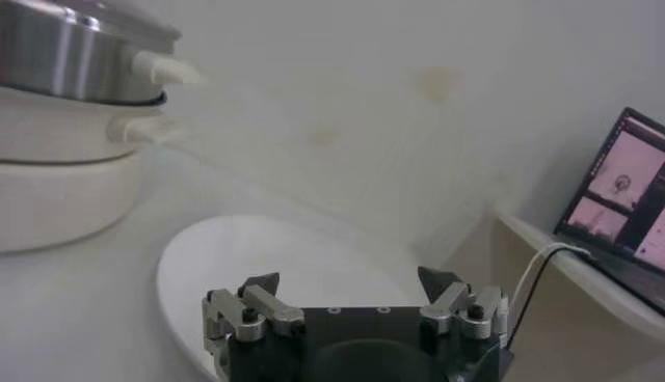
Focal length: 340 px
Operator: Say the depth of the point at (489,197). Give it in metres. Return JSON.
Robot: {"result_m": 0.711}
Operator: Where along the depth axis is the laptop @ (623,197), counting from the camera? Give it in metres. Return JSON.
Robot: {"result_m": 0.624}
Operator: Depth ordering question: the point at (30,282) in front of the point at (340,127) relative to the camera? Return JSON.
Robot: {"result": true}
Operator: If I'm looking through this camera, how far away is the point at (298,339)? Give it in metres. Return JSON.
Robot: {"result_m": 0.148}
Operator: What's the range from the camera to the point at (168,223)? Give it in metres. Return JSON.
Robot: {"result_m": 0.434}
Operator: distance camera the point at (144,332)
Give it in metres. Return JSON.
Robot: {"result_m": 0.279}
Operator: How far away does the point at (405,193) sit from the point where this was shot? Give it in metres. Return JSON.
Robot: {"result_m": 0.703}
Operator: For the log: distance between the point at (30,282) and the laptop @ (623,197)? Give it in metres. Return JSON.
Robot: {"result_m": 0.858}
